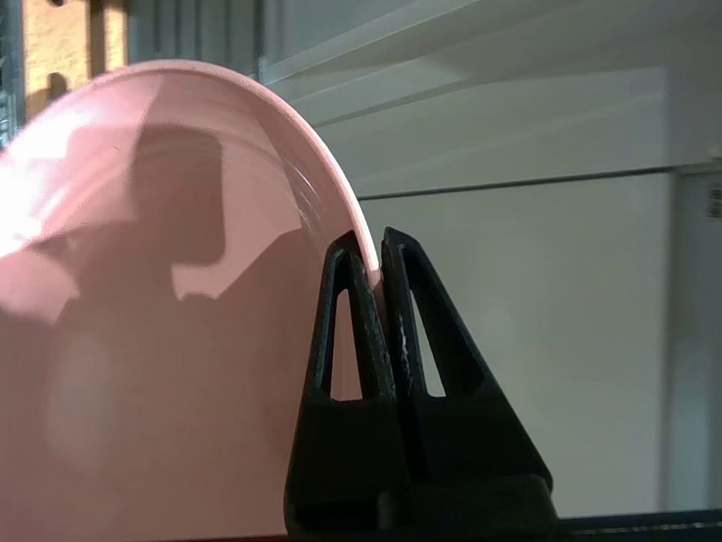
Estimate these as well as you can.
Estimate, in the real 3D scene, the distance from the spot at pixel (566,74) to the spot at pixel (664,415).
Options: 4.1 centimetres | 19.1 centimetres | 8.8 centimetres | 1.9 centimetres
19.1 centimetres

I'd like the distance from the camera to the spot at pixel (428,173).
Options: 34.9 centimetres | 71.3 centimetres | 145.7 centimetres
34.9 centimetres

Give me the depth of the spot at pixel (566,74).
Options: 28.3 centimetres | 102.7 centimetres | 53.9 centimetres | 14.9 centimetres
28.3 centimetres

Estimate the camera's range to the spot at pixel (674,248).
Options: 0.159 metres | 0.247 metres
0.247 metres

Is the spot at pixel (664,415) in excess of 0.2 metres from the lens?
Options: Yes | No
Yes

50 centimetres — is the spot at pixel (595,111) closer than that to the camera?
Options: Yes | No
Yes

